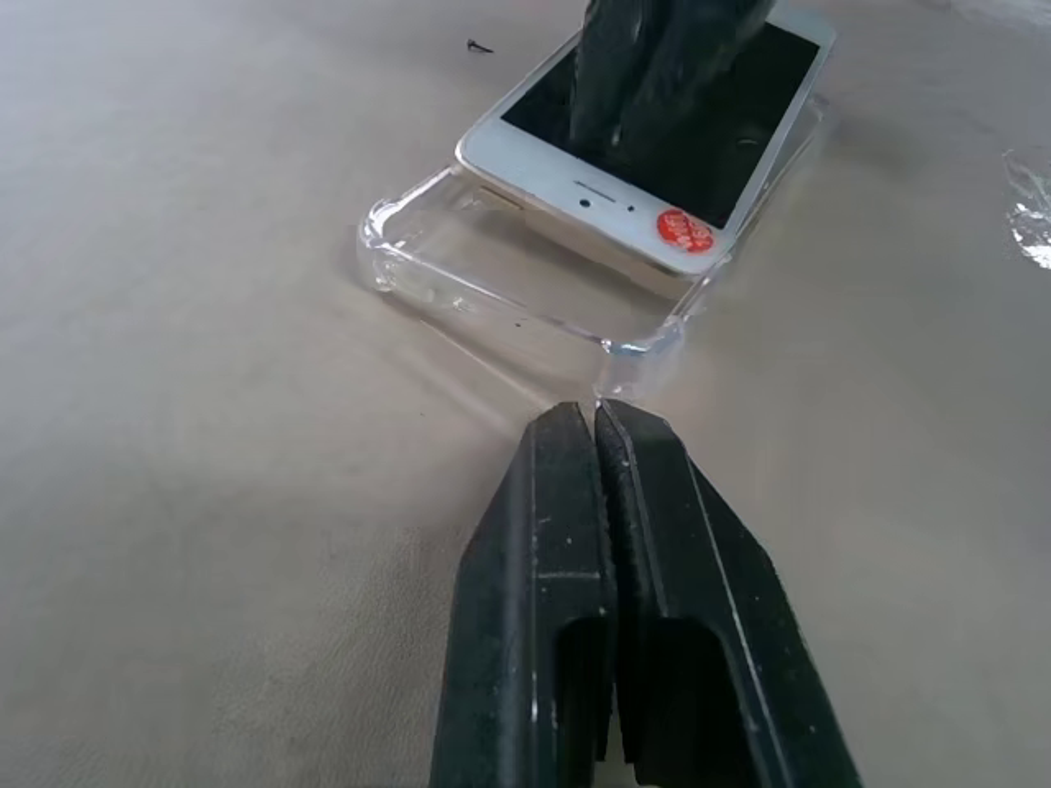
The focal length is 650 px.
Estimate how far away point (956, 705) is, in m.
0.091
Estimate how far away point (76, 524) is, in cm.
9.2
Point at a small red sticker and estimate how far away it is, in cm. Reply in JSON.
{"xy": [677, 225], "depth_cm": 12.3}
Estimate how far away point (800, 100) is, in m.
0.150
